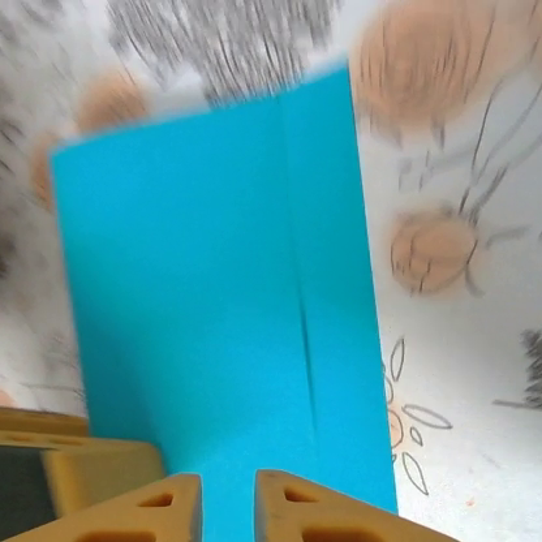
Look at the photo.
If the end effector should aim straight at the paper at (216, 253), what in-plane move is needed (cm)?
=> Left 0.3 cm, then up 2.3 cm
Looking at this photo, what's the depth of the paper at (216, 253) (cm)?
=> ~14.3 cm
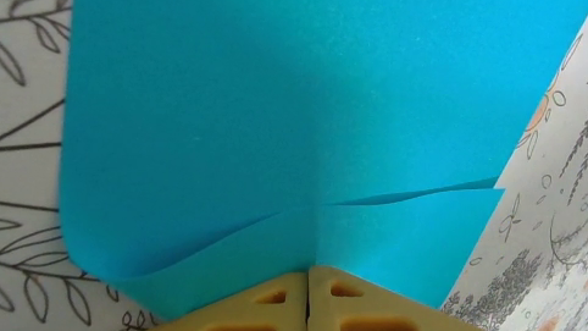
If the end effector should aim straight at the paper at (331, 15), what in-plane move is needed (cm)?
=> Right 0.3 cm, then up 5.5 cm
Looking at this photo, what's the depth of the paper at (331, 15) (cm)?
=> ~7.0 cm
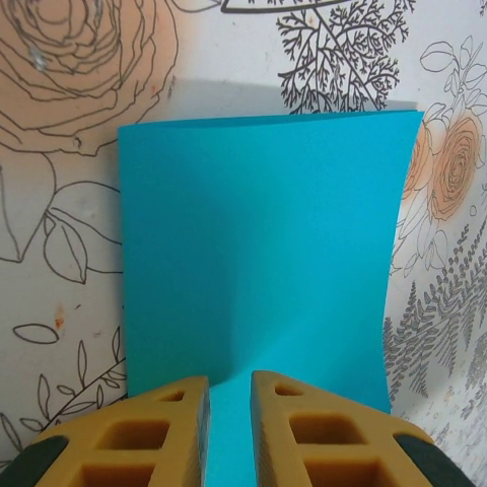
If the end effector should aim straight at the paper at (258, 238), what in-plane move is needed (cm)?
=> Right 0.6 cm, then up 3.5 cm
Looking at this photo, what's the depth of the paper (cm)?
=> ~8.8 cm
